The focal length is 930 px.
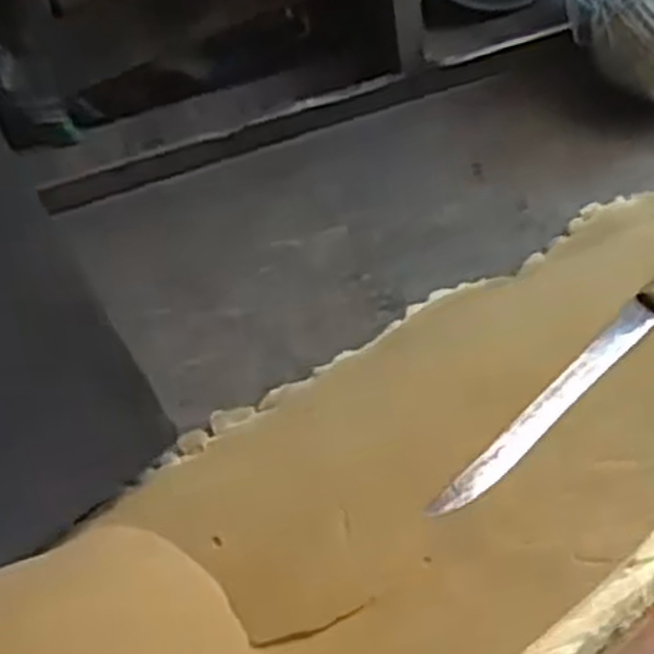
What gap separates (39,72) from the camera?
1.03 m

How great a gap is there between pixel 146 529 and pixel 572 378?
0.37 metres

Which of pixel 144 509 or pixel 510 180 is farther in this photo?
pixel 510 180

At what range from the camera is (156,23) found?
1.05 metres

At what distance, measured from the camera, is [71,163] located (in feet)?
3.49

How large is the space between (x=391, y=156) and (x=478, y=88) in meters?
0.14

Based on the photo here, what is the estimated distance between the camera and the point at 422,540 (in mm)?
728

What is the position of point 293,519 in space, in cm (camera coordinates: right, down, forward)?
(-2.4, 15.3, 75.2)

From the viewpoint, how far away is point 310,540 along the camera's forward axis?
0.74 meters

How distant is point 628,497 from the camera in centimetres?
68.8

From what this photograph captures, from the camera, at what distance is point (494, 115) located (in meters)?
1.03

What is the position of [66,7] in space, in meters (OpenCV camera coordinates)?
(-0.246, -0.312, 1.023)

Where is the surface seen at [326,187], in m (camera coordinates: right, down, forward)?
(0.004, -0.142, 1.000)

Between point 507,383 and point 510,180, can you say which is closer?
point 507,383

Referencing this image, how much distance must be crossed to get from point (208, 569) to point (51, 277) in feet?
0.80

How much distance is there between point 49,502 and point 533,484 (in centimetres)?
37.7

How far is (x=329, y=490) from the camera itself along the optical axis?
0.77 meters

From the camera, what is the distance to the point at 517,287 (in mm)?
876

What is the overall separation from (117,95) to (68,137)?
0.219ft

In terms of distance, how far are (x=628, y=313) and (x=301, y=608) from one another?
388 millimetres
